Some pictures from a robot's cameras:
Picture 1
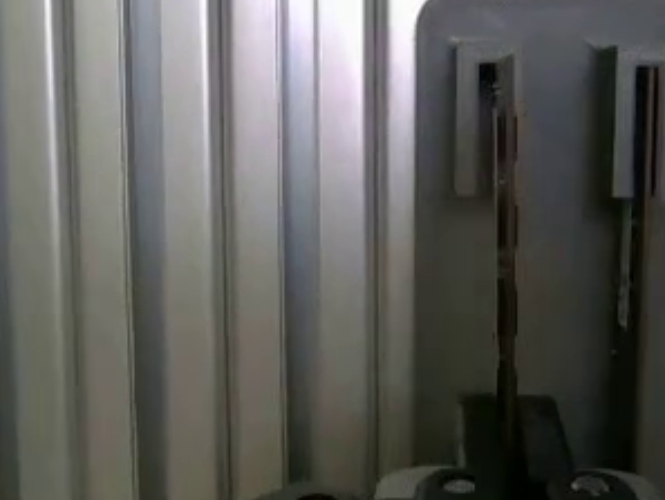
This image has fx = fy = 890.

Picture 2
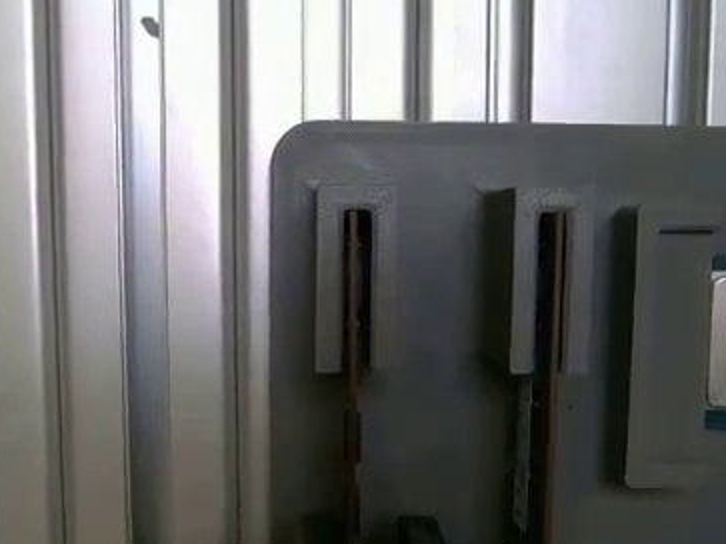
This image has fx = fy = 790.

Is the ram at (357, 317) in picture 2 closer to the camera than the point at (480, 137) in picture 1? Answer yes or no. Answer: Yes.
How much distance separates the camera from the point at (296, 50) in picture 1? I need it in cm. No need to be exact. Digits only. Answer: 22
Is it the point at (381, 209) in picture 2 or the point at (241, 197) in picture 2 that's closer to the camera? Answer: point at (381, 209) in picture 2
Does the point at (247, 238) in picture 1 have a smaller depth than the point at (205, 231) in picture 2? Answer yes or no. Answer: No.
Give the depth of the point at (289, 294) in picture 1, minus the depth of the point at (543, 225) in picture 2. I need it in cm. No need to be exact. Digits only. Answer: 8
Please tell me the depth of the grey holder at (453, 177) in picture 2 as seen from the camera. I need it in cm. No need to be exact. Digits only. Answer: 17
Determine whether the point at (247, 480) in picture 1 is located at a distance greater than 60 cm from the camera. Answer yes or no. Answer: No.
